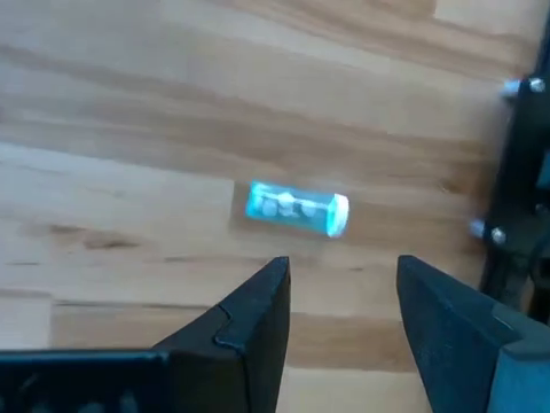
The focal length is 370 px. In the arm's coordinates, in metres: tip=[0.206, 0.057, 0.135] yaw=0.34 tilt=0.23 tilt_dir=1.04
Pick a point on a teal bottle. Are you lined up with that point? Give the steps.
Teal bottle: at (297, 209)
Spot straight below the gripper: (291, 189)
Gap right in the image ≈ 0.003 m
Gap up in the image ≈ -0.013 m
Image right, in the arm's axes = (cos(yaw), sin(yaw)) = (cos(0.34), sin(0.34)) = (0.943, 0.333)
Image up, in the arm's axes = (-sin(yaw), cos(yaw)) = (-0.333, 0.943)
Move = gap right × image right + gap up × image up = 0.003 × (0.943, 0.333) + (-0.013) × (-0.333, 0.943) = (0.007, -0.011) m
Target = tip + move = (0.206, 0.057) + (0.007, -0.011) = (0.213, 0.046) m
Length of the move = √(0.007² + (-0.011)²) = 0.013 m
Lined up (within 0.02 m)? 0.013 < 0.02, so yes
